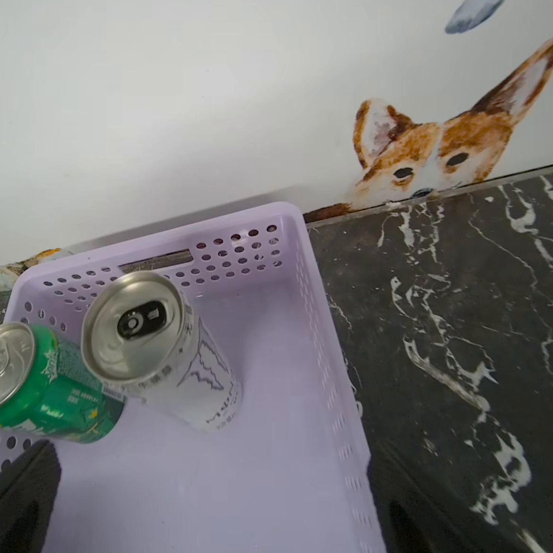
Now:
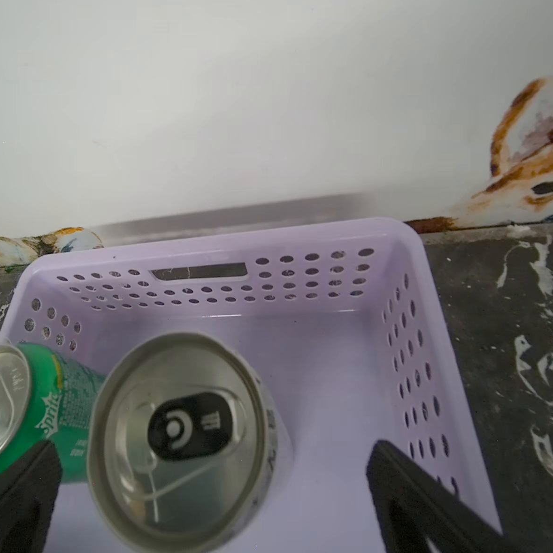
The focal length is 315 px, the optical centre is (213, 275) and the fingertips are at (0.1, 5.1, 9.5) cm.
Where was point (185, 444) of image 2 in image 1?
[140, 329]
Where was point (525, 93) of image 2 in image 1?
[361, 110]
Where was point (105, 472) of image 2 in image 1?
[93, 357]
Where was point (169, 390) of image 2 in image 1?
[128, 306]
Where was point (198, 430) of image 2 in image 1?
[146, 320]
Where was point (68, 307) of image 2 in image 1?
[54, 309]
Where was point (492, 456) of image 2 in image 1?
[379, 362]
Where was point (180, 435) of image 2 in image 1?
[136, 325]
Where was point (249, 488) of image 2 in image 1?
[176, 343]
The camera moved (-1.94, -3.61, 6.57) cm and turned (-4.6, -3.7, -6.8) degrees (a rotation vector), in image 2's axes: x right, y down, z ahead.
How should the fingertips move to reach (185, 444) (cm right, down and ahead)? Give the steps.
Same point in image 1: (140, 329)
Lens distortion: small
Corrected for the turn = (140, 329) rotated by (4.6, 3.7, 6.8) degrees = (157, 295)
Parallax in y = 295 - 444 = -149 px
Pixels from centre = 295 - 275 = 20 px
Depth = (focal length * move down - pixels from centre * move ahead) / parallax = (315 * (-3.61) - 20 * 6.57) / (-149) = (-1137.15 - 131.4) / (-149) = -1268.55 / (-149) = 8.5 cm
Right of the camera ~ -0.7 cm
Down from the camera ~ 4.3 cm
Offset = (right, down, depth) - fingertips = (-0.7, 4.3, 8.5) - (0.1, 5.1, 9.5) = (-0.8, -0.8, -1.0) cm
Is that point where the fingertips would close? maybe
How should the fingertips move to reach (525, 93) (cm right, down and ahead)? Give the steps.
Same point in image 1: (361, 110)
Lens distortion: small
Corrected for the turn = (361, 110) rotated by (4.6, 3.7, 6.8) degrees = (416, 91)
Parallax in x = 416 - 525 = -109 px
Pixels from centre = 416 - 213 = 203 px
Depth = (focal length * move right - pixels from centre * move ahead) / parallax = (315 * (-1.94) - 203 * 6.57) / (-109) = (-611.1 - 1333.71) / (-109) = -1944.81 / (-109) = 17.8 cm
Right of the camera ~ 17.7 cm
Down from the camera ~ -9.6 cm
Offset = (right, down, depth) - fingertips = (17.7, -9.6, 17.8) - (0.1, 5.1, 9.5) = (17.6, -14.7, 8.3) cm
Is that point where the fingertips would close? no
